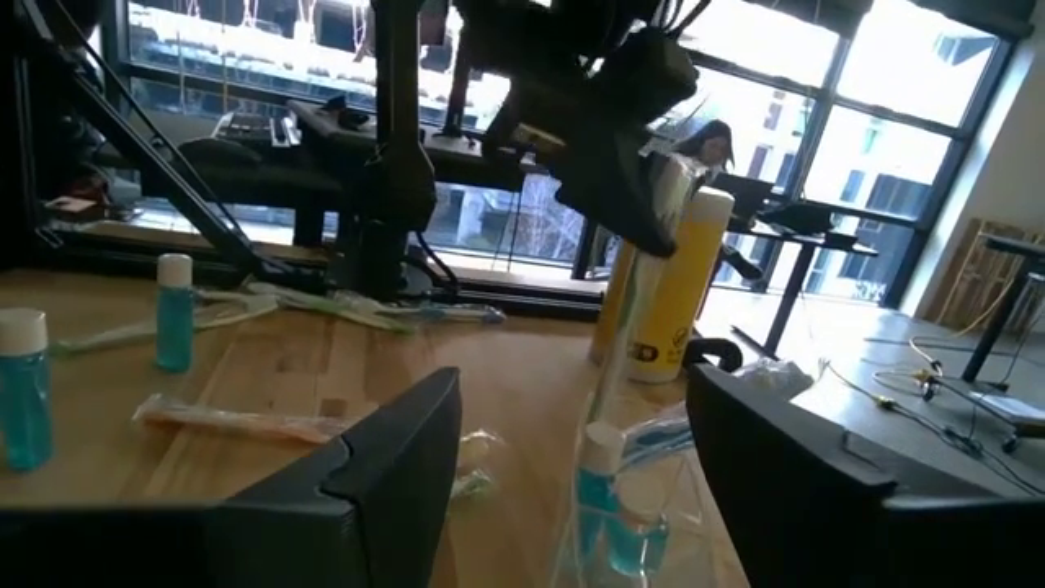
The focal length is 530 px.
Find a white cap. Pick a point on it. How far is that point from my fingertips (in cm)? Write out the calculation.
Where the fingertips would meet: pixel (584, 383), depth ≈ 10.9 cm
White cap: pixel (23, 320), depth ≈ 28.5 cm
Forward = object depth - fingertip depth = 28.5 - 10.9 = 17.6 cm
Right of the fingertips ≈ -28.9 cm
Down from the fingertips ≈ -0.3 cm
Total distance = sqrt(forward^2 + right^2 + down^2) = sqrt(17.6^2 + (-28.9)^2 + (-0.3)^2) = 33.8 cm
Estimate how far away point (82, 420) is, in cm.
34.8
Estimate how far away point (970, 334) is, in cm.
439.1
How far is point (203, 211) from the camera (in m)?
0.546
